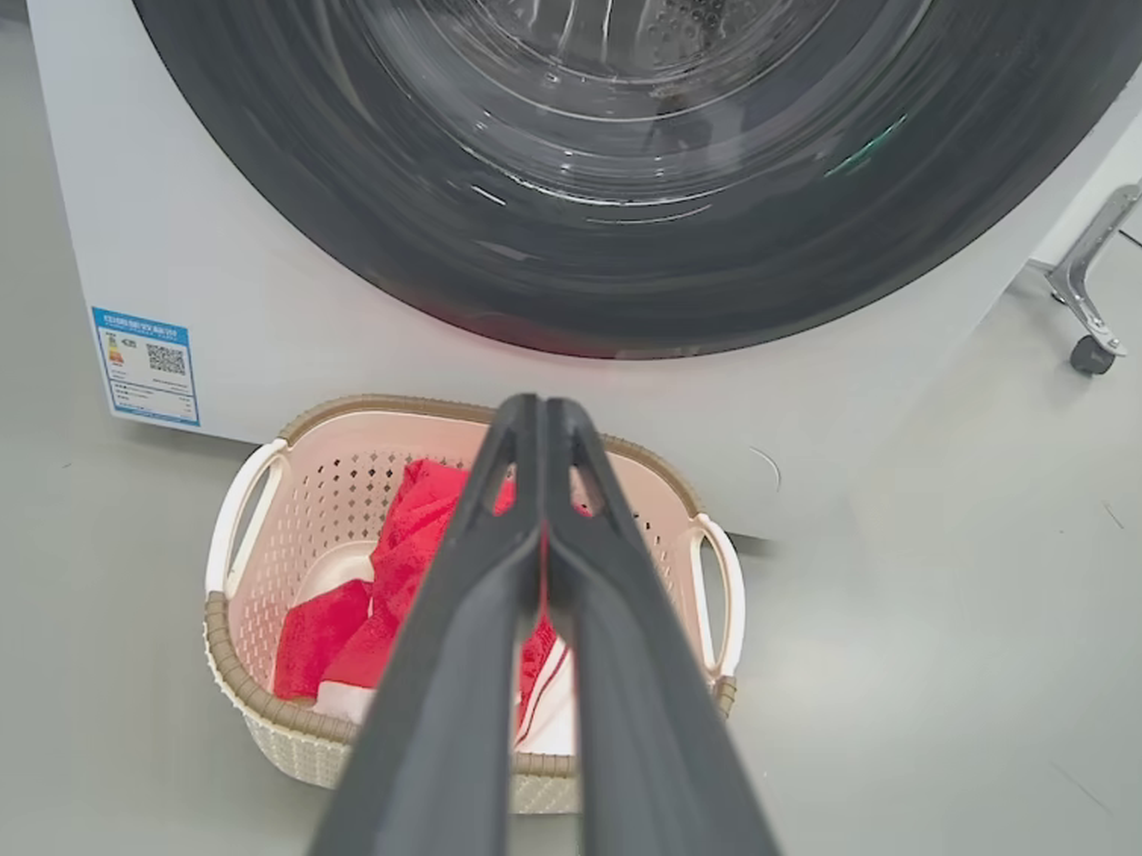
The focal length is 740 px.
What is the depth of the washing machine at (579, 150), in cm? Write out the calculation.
Actual size ≈ 55.0 cm
Edges: (55, 150), (1071, 150)
Apparent size = 1071 - 55 = 1016 px
Depth = focal length * actual size / apparent size = 740 * 55.0 / 1016 = 40.1 cm
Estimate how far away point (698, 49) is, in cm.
39.5
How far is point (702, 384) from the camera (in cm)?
50.2
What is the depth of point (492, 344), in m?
0.492
